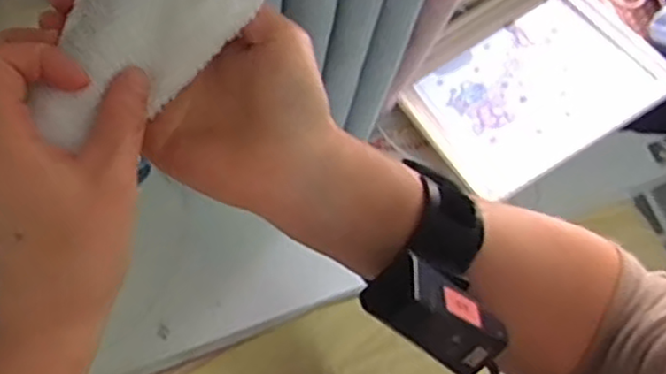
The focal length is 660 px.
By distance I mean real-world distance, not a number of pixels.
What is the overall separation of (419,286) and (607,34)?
0.93 metres

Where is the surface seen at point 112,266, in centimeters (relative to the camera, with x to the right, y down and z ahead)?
(-9.0, 3.2, 26.5)

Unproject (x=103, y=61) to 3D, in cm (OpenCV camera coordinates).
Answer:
(-10.2, -5.6, 28.4)

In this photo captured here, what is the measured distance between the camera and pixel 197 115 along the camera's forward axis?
31.5 cm

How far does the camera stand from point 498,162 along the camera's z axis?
1046mm

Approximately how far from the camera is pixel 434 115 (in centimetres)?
109.9

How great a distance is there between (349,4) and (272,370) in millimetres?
836

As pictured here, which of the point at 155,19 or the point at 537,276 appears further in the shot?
the point at 537,276

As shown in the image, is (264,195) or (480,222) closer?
(264,195)

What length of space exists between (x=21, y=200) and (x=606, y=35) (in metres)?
1.03

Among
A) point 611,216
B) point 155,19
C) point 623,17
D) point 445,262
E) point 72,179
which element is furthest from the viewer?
point 611,216

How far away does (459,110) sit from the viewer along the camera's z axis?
109.0 centimetres

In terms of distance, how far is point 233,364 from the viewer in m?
1.28

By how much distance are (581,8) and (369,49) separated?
0.56 m

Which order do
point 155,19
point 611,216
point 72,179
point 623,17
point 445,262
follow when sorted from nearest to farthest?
1. point 72,179
2. point 155,19
3. point 445,262
4. point 623,17
5. point 611,216

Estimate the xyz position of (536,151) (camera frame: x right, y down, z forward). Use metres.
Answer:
(0.309, -0.056, 1.049)

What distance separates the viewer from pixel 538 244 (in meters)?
0.35

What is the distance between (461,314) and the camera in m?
0.30

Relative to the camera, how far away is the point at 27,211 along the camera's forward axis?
248 millimetres

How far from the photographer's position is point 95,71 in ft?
0.93

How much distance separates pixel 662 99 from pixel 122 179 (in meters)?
0.98

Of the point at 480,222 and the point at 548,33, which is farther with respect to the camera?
the point at 548,33

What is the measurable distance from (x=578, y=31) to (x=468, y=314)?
0.92 meters
